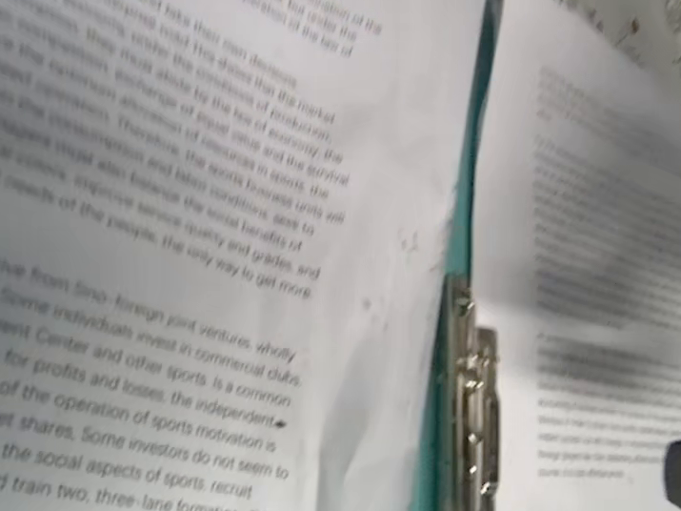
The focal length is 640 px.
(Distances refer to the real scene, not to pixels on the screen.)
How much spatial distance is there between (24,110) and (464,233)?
137 mm

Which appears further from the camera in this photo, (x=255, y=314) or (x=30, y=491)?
(x=255, y=314)

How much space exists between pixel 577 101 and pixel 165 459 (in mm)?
213

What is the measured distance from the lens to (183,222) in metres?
0.163

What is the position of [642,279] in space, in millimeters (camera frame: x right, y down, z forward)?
(136, 10, 281)

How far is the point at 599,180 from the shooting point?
0.272 metres

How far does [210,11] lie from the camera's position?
0.177 m

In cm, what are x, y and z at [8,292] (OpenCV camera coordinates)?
(-6.9, 0.7, 13.9)

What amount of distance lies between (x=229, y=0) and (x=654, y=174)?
22.0cm

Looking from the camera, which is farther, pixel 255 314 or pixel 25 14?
pixel 255 314

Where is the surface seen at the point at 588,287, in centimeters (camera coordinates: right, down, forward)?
(10.1, 1.2, 25.6)

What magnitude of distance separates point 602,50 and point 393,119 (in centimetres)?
14.1

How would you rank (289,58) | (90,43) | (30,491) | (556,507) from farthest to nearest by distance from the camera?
1. (556,507)
2. (289,58)
3. (90,43)
4. (30,491)

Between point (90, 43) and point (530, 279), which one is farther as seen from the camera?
point (530, 279)

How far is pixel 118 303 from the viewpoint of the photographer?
15.1cm

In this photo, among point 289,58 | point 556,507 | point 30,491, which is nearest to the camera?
point 30,491

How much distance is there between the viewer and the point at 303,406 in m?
0.174

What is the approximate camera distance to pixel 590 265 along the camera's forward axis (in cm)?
26.0

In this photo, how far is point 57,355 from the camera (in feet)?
0.467

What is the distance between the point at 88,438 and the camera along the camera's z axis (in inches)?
5.64

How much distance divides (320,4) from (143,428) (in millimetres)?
126

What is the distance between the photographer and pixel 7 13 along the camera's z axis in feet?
0.481

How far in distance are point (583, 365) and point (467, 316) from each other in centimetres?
6.7
